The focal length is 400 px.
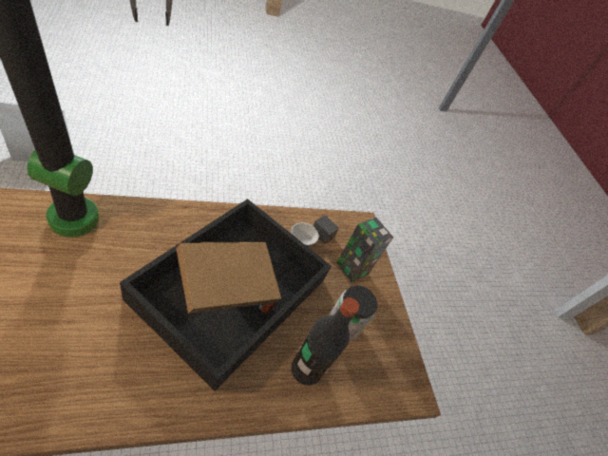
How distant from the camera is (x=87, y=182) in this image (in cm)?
92.6

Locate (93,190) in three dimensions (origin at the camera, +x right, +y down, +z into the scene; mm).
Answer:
(-1009, -180, 1932)

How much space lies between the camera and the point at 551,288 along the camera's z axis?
2313 millimetres

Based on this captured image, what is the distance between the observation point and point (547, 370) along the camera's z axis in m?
1.941

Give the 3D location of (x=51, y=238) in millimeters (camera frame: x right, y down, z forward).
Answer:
(-608, 26, 972)

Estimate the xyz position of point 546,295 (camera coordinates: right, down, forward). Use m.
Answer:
(1.364, 0.382, 2.264)

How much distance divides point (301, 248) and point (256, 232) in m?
0.157

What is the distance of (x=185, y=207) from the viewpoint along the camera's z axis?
1.137m

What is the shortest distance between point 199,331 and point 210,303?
119 mm

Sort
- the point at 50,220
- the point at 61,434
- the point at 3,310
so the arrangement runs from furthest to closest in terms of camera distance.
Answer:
the point at 50,220, the point at 3,310, the point at 61,434

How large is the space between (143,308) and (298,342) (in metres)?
0.360

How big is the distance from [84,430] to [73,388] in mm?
86

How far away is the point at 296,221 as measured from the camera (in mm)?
1211

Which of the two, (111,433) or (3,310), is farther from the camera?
(3,310)

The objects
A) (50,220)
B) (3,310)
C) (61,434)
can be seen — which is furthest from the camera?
(50,220)

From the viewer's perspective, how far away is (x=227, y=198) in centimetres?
212.0

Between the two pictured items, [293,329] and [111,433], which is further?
[293,329]

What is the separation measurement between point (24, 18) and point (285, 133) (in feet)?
6.675

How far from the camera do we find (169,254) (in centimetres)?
94.1

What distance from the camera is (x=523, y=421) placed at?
173.6cm

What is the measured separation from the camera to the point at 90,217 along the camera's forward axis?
99.7 cm

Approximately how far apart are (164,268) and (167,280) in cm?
3.5
